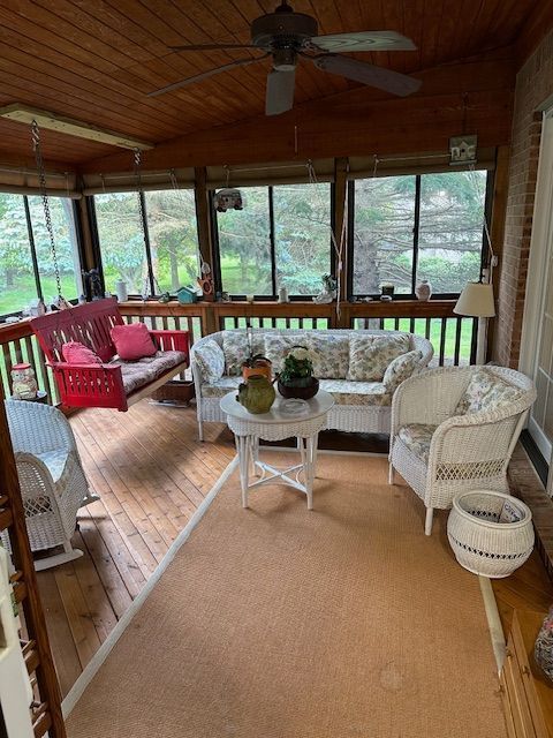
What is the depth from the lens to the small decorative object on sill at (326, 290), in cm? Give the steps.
Edges: (331, 275), (320, 303)
Physical size across the line of sight: about 29.8 cm
Size in pixels = sqrt((331 - 320)^2 + (303 - 275)^2) = 30 px
Focal length: about 510 px
Depth = focal length * physical size / size in pixels = 510 * 29.8 / 30 = 506.6 cm
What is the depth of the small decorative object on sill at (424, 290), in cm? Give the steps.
Edges: (423, 279), (423, 301)
Physical size across the line of sight: about 20.3 cm
Size in pixels = 301 - 279 = 22 px
Depth = focal length * physical size / size in pixels = 510 * 20.3 / 22 = 470.6 cm
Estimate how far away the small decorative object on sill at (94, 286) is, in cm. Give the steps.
Edges: (90, 269), (95, 300)
Physical size across the line of sight: about 34.1 cm
Size in pixels = sqrt((95 - 90)^2 + (300 - 269)^2) = 31 px
Depth = focal length * physical size / size in pixels = 510 * 34.1 / 31 = 561.0 cm
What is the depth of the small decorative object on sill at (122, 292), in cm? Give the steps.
Edges: (119, 279), (122, 302)
Physical size across the line of sight: about 24.6 cm
Size in pixels = sqrt((122 - 119)^2 + (302 - 279)^2) = 23 px
Depth = focal length * physical size / size in pixels = 510 * 24.6 / 23 = 545.5 cm
